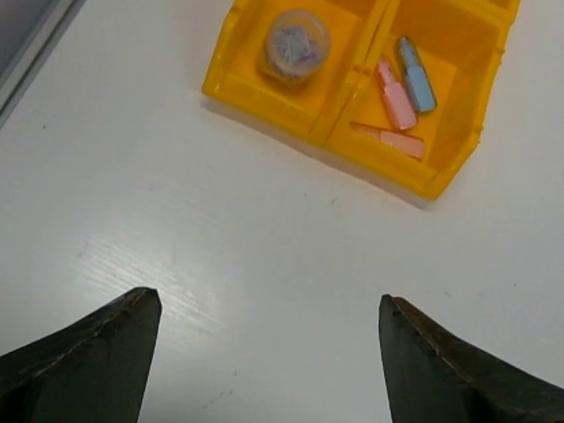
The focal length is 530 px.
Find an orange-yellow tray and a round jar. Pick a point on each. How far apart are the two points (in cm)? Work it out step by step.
Orange-yellow tray: at (261, 112), depth: about 47.3 cm
Round jar: at (297, 40), depth: about 46.9 cm
Offset across the image: about 7.1 cm
Depth offset = 47.3 - 46.9 = 0.4 cm
Total distance = sqrt(offset across the image^2 + depth offset^2) = sqrt(7.1^2 + 0.4^2) = 7.1 cm
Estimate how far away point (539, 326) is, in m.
0.528
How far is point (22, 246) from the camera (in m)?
0.432
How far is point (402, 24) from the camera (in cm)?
53.7
